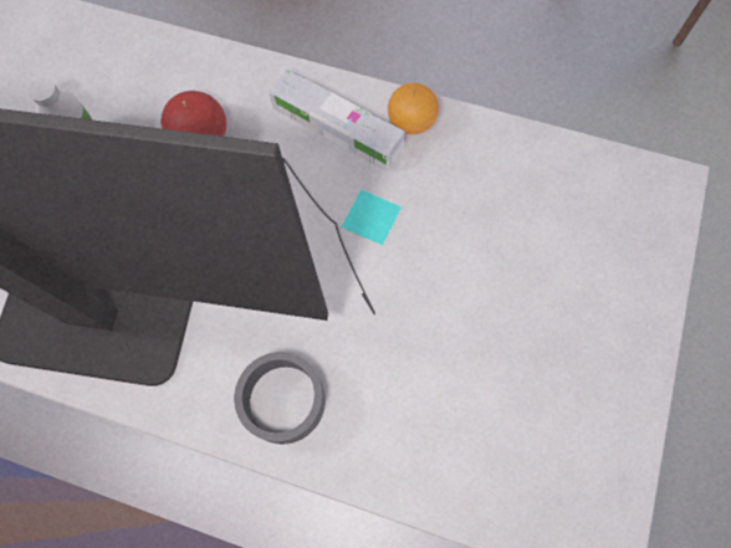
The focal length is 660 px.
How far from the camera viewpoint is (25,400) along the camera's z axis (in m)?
1.623

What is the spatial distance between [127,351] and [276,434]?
0.684 ft

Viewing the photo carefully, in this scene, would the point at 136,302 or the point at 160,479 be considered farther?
the point at 160,479

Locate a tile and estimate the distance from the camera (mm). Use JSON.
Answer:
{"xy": [371, 216], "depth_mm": 810}

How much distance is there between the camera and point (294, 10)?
1.969 meters

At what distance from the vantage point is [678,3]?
76.61 inches

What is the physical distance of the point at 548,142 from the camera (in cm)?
83.9

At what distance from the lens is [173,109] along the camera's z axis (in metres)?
0.783

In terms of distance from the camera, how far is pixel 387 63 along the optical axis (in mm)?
1902

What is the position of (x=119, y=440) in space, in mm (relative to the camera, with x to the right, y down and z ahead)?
(-586, 396, 1589)

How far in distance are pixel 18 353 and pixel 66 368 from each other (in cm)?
6.1

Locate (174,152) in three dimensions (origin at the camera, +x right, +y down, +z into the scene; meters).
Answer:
(-0.102, -0.065, 0.348)

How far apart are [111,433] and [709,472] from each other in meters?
1.404

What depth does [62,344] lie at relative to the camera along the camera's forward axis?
761 mm

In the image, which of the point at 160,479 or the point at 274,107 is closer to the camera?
the point at 274,107

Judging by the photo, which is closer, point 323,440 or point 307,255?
point 307,255

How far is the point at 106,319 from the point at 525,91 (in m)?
1.464

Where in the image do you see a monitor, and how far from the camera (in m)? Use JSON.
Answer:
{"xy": [88, 228], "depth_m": 0.496}

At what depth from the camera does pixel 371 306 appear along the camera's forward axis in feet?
2.538
